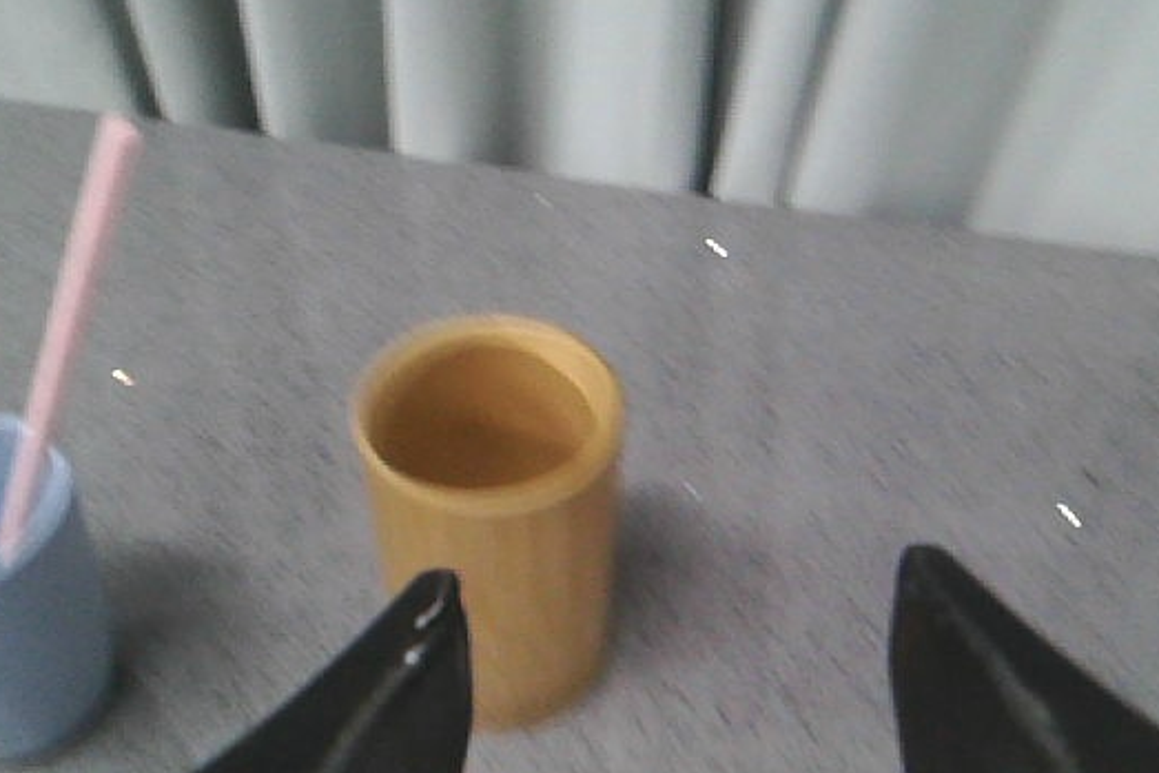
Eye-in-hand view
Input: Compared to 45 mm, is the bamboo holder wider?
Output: yes
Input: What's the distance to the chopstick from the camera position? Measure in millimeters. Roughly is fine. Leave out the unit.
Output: 305
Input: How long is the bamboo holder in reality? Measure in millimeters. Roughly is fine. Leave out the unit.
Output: 144
